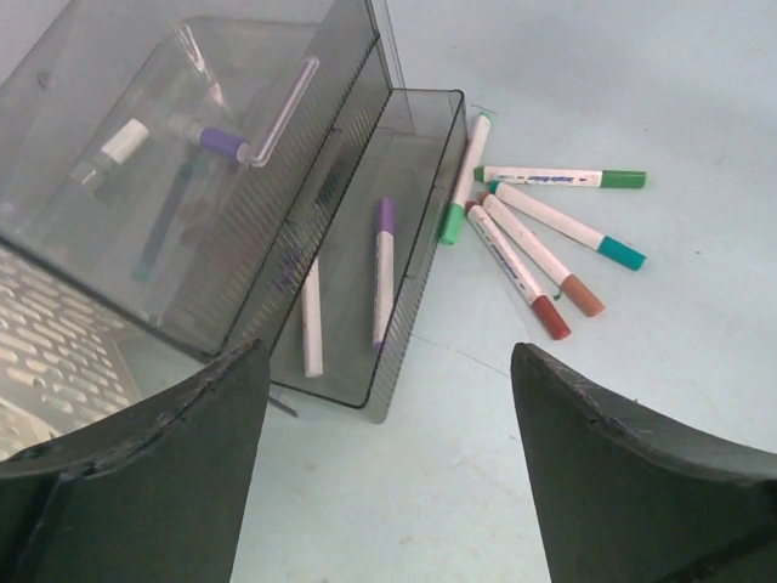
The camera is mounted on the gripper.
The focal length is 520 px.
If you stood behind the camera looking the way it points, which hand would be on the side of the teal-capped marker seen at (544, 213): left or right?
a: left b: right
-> b
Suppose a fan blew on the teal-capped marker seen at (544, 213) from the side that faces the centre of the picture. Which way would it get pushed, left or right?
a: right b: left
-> a
